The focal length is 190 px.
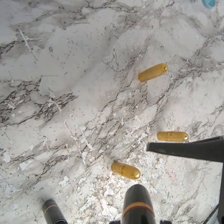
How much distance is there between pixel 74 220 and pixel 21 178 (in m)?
0.10

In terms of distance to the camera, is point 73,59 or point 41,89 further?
point 73,59

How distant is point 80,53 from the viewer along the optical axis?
32.4cm

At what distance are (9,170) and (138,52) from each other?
28.2 centimetres

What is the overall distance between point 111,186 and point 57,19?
0.27m

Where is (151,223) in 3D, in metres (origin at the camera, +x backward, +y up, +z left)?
(-0.085, -0.050, -0.019)

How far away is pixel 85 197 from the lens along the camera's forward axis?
0.31 metres

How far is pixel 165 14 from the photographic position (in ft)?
1.35

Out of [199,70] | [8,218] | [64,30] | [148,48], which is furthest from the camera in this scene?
[199,70]

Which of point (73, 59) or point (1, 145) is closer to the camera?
point (1, 145)

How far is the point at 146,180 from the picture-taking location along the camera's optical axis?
0.36 metres

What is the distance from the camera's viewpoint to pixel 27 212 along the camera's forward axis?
0.27m

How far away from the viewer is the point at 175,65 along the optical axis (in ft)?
1.36

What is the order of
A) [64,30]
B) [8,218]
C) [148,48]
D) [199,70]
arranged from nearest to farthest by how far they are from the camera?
[8,218] → [64,30] → [148,48] → [199,70]

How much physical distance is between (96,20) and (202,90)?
0.29 meters

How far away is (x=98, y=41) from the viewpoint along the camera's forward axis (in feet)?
1.11

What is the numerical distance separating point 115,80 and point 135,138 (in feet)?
0.35

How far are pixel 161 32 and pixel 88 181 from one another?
31.9cm

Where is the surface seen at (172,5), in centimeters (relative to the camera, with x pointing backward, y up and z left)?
(-42.5, 22.4, -14.0)

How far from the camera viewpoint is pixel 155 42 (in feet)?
1.29

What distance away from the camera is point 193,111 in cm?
43.2

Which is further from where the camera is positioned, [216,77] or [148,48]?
[216,77]

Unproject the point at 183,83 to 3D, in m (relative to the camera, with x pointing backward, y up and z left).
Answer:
(-0.422, 0.061, -0.167)
